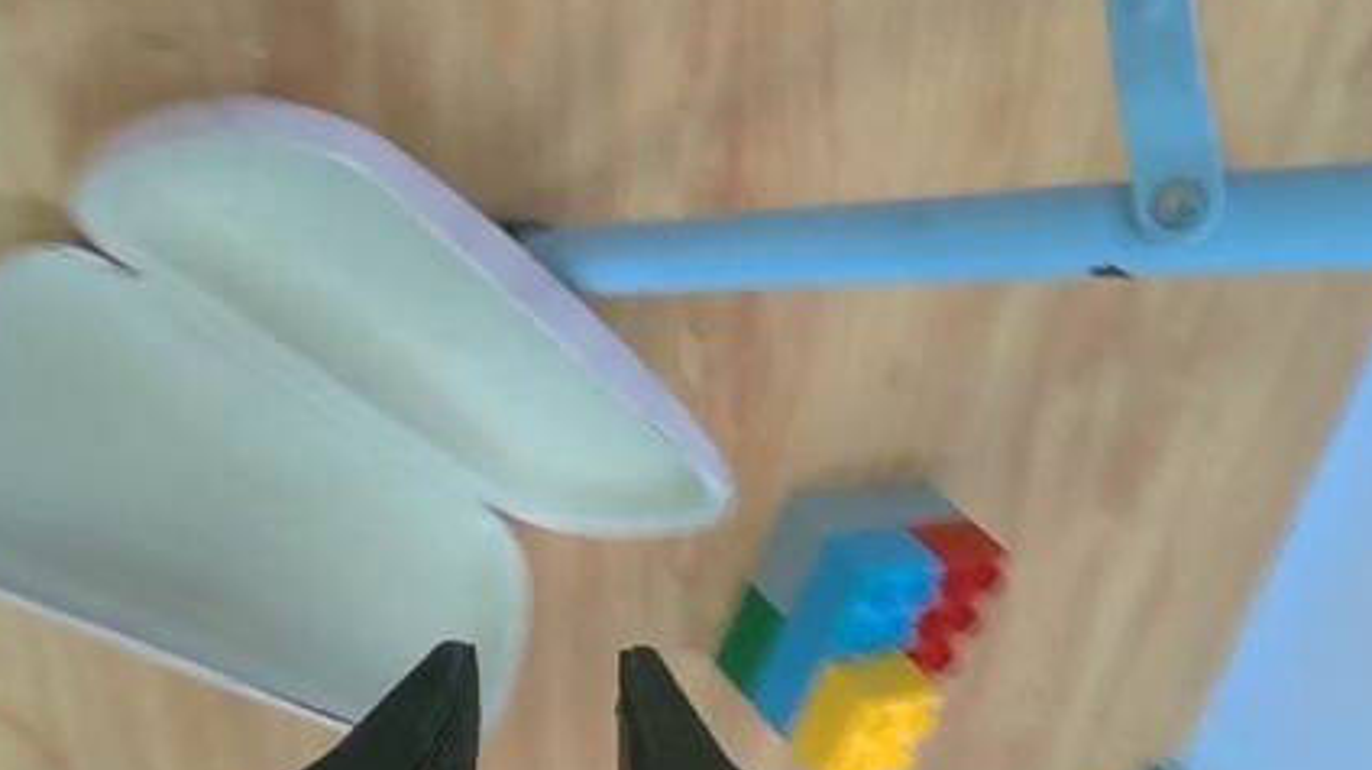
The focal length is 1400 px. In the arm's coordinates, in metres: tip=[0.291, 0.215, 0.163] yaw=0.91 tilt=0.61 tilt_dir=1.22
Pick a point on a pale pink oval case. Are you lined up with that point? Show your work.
Pale pink oval case: at (234, 431)
Where the gripper would land if lowered straight down: (145, 200)
Error right in the picture ≈ 0.011 m
Error up in the picture ≈ -0.063 m
Picture right, in the arm's axes = (cos(yaw), sin(yaw)) = (cos(0.91), sin(0.91)) = (0.614, 0.790)
Picture up, in the arm's axes = (-sin(yaw), cos(yaw)) = (-0.790, 0.614)
Move = error right × picture right + error up × picture up = 0.011 × (0.614, 0.790) + (-0.063) × (-0.790, 0.614) = (0.057, -0.030) m
New position = tip + move = (0.291, 0.215) + (0.057, -0.030) = (0.348, 0.185) m
Distance to move = √(0.057² + (-0.030)²) = 0.064 m
Lined up (within 0.02 m)? 0.064 ≥ 0.02, so no
